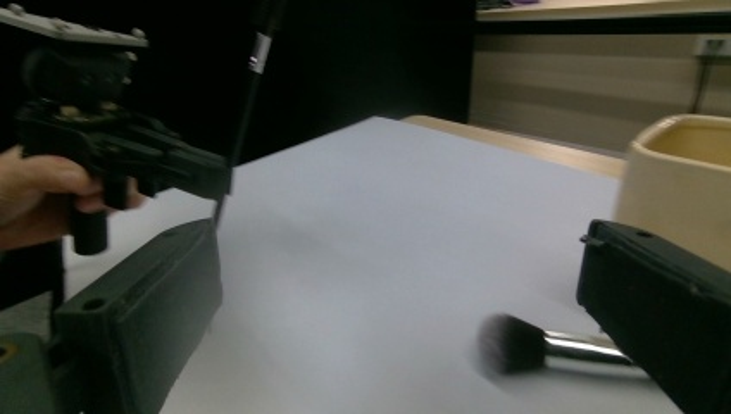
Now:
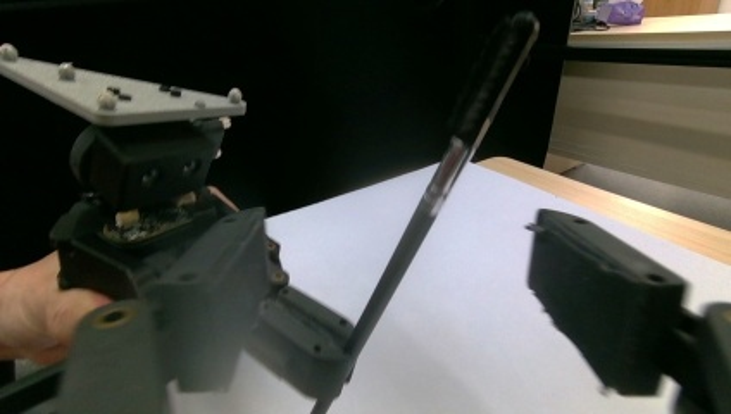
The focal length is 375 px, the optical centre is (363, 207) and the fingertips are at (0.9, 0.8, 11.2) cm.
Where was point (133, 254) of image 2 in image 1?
[81, 128]
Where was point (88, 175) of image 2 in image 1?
[42, 76]
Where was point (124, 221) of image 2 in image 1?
[69, 112]
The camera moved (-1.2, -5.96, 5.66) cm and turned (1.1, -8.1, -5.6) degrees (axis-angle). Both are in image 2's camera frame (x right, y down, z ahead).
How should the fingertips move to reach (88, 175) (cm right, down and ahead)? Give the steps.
Same point in image 1: (42, 76)
Lens distortion: small
Without the rotation = (42, 76) rotated by (-1.1, 8.1, 5.6) degrees = (138, 71)
Parallax in y = 71 - 175 = -104 px
Pixels from centre = 71 - 207 = -136 px
Depth = (focal length * move down - pixels from centre * move ahead) / parallax = (375 * (-5.96) - (-136) * 5.66) / (-104) = (-2235 - (-769.76)) / (-104) = -1465.24 / (-104) = 14.1 cm
Right of the camera ≈ -10.5 cm
Down from the camera ≈ -1.2 cm
From the fingertips = (right, down, depth) - fingertips = (-10.5, -1.2, 14.1) - (0.9, 0.8, 11.2) = (-11.4, -2.0, 2.9) cm
Between the fingers? no
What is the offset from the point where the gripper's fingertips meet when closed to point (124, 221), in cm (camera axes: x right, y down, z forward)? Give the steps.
Same point in image 1: (69, 112)
Lens distortion: small
Without the rotation = (69, 112) rotated by (-1.1, 8.1, 5.6) degrees = (157, 105)
Parallax in y = 105 - 221 = -116 px
Pixels from centre = 105 - 207 = -102 px
Depth = (focal length * move down - pixels from centre * move ahead) / parallax = (375 * (-5.96) - (-102) * 5.66) / (-116) = (-2235 - (-577.32)) / (-116) = -1657.68 / (-116) = 14.3 cm
Right of the camera = (x - centre x) * depth / focal length = (124 - 363) * 14.3 / 375 = -9.1 cm
Down from the camera = (y - centre y) * depth / focal length = (221 - 207) * 14.3 / 375 = 0.5 cm
From the fingertips = (right, down, depth) - fingertips = (-9.1, 0.5, 14.3) - (0.9, 0.8, 11.2) = (-10.0, -0.3, 3.1) cm
Between the fingers? no
